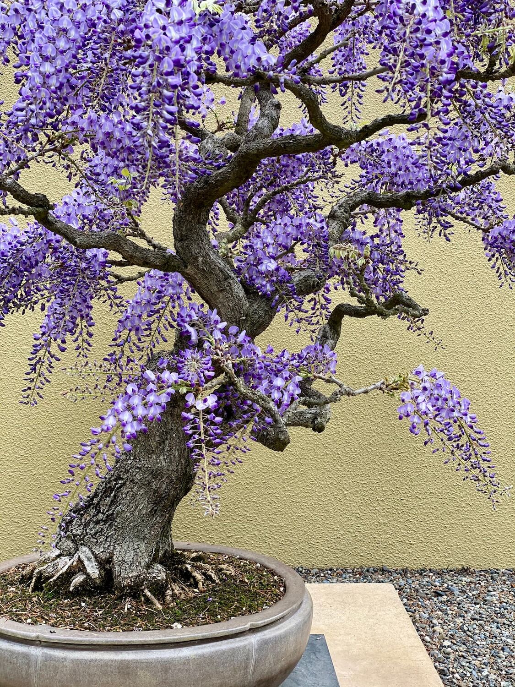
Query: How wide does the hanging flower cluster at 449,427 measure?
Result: Roughly 9 cm
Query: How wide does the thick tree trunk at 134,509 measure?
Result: Roughly 14 cm
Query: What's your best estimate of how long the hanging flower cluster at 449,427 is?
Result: Roughly 24 cm
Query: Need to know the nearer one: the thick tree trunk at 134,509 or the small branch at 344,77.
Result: The small branch
